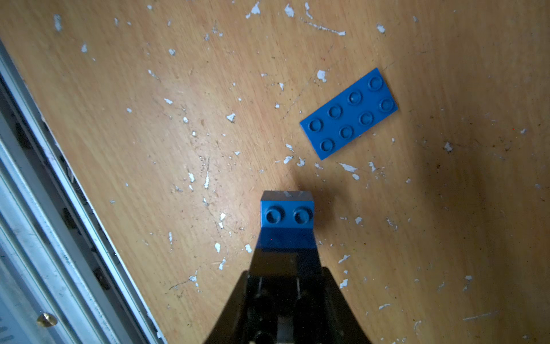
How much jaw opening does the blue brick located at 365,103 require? 0.032 meters
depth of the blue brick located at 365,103 0.139 meters
